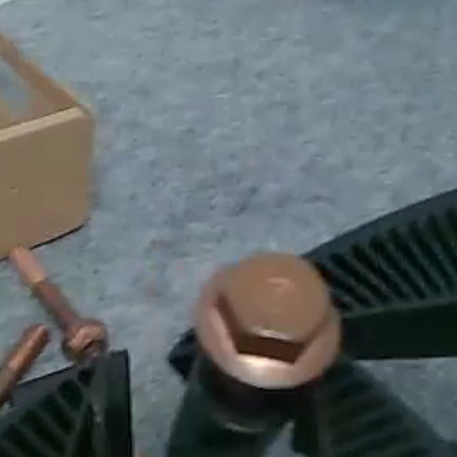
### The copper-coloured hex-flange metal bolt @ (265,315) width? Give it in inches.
0.8

